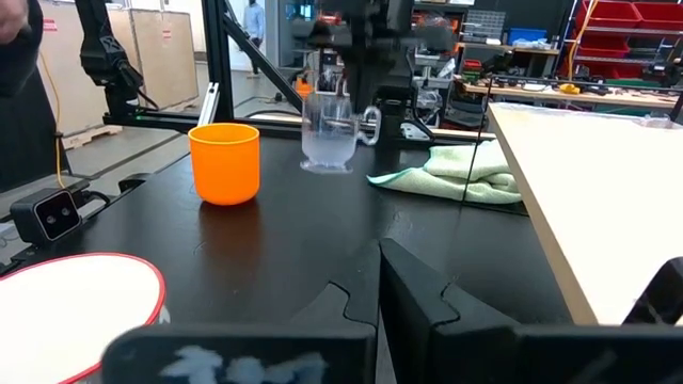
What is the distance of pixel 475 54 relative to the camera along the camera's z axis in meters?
2.746

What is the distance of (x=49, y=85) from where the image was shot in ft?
8.385

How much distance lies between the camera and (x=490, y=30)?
3.605 metres

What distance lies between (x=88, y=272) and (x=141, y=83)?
74.2cm

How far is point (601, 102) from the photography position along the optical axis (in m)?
2.098

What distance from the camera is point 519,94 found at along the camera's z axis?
218.6 cm

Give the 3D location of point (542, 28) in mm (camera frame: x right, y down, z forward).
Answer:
(2093, -1749, 3602)

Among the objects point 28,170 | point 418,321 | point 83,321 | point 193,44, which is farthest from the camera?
point 193,44

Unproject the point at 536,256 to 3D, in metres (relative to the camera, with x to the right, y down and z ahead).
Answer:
(0.221, 0.072, 0.394)

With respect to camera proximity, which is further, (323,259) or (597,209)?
(323,259)

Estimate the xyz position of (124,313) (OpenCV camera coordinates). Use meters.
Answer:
(-0.096, 0.052, 0.149)

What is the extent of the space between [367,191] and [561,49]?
4006 millimetres

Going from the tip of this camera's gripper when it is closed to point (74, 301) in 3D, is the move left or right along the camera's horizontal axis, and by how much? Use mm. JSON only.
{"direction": "left", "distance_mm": 132}

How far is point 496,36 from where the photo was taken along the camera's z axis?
362.7cm

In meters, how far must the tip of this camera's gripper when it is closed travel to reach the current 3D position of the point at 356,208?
0.363

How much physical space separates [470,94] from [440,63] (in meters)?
0.385

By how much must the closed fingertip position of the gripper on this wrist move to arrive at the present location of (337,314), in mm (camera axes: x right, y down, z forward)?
(-12, 2, -49)

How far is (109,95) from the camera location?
74.1cm

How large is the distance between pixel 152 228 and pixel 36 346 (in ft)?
0.920

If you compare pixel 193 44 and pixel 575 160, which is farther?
pixel 193 44

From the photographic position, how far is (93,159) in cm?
280.4

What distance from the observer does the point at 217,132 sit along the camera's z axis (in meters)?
0.470

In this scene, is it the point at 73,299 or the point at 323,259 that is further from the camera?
the point at 323,259

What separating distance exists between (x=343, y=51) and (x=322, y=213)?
0.649 feet

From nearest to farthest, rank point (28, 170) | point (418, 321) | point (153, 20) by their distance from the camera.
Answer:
point (418, 321) → point (28, 170) → point (153, 20)

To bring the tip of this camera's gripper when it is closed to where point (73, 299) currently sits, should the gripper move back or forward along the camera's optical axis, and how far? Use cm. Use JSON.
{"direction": "forward", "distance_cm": 4.6}

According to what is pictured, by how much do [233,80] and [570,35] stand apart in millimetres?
4022
